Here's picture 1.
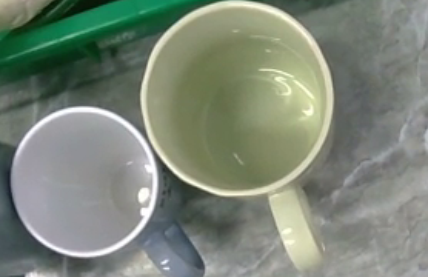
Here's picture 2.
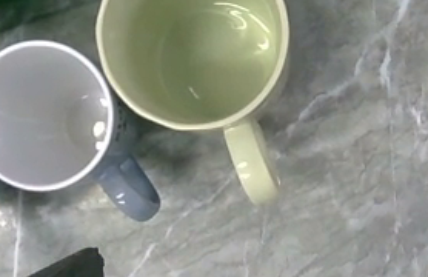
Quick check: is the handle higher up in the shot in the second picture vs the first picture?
Yes
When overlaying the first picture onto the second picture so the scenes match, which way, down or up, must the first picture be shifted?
Up
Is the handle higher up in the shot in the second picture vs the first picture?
Yes
